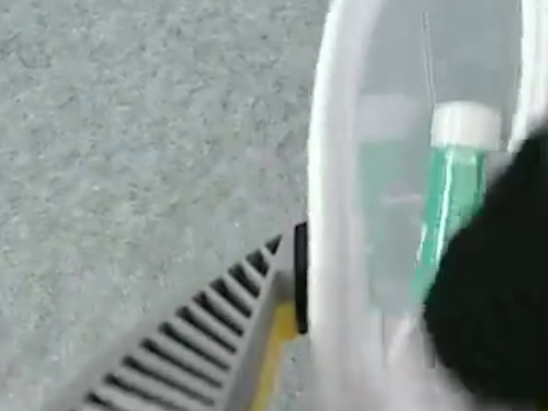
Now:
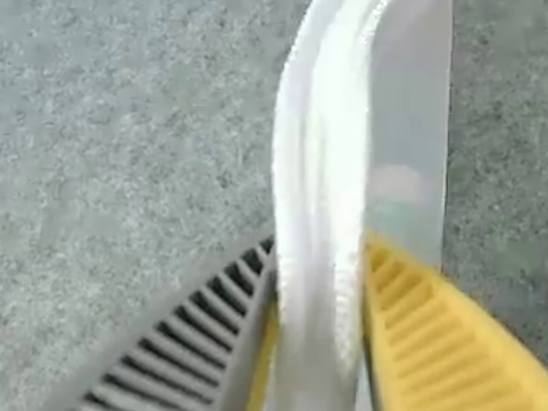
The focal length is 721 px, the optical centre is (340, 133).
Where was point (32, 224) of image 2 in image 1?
[24, 322]
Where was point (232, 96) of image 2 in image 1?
[235, 184]
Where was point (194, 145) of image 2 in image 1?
[195, 238]
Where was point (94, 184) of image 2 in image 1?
[90, 279]
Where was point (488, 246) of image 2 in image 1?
hidden
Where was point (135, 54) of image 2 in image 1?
[134, 138]
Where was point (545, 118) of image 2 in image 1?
out of view
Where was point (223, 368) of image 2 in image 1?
on the gripper
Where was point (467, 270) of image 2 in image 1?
hidden
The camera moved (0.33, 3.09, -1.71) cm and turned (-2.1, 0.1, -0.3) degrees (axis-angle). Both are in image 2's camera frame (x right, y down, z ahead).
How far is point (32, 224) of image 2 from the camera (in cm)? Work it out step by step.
Same point in image 1: (24, 322)
Lens distortion: small
With the camera's turn undone = (24, 322) rotated by (2.1, -0.1, 0.3) degrees = (24, 293)
Disparity in y = 293 - 224 = 69 px
Pixels from centre = 293 - 133 = 160 px
Depth = (focal length * move down - pixels from centre * move ahead) / disparity = (721 * 3.09 - 160 * (-1.71)) / 69 = (2227.89 - (-273.6)) / 69 = 2501.49 / 69 = 36.3 cm
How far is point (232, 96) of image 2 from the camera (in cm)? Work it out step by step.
Same point in image 1: (235, 184)
Lens distortion: small
With the camera's turn undone = (235, 184) rotated by (2.1, -0.1, 0.3) degrees = (234, 157)
Disparity in y = 157 - 96 = 61 px
Pixels from centre = 157 - 133 = 24 px
Depth = (focal length * move down - pixels from centre * move ahead) / disparity = (721 * 3.09 - 24 * (-1.71)) / 61 = (2227.89 - (-41.04)) / 61 = 2268.93 / 61 = 37.2 cm
